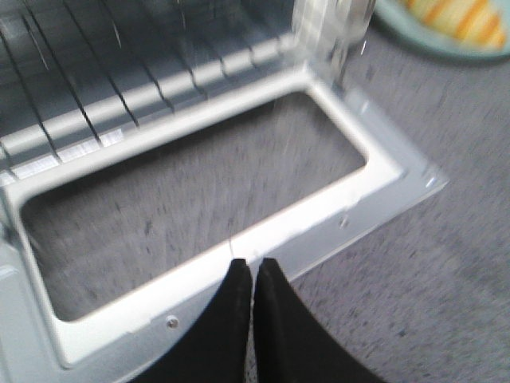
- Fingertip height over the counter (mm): 136
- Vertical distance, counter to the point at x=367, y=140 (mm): 34
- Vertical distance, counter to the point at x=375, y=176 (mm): 34
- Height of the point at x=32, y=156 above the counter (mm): 42
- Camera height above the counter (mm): 249
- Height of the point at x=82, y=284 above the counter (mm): 0
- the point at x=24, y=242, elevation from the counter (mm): 36
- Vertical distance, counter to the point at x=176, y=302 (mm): 34
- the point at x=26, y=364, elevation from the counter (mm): 33
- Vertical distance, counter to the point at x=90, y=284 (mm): 0
